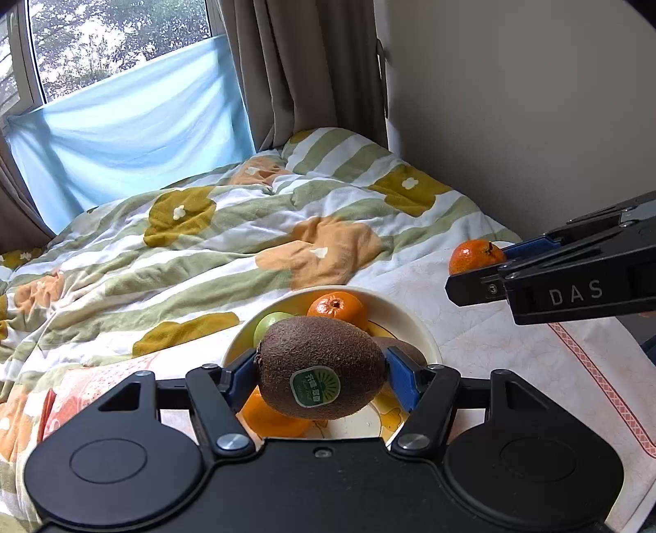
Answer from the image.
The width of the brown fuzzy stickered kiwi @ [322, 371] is 56 mm.
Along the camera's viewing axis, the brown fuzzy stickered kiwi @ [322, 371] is 119 mm out.
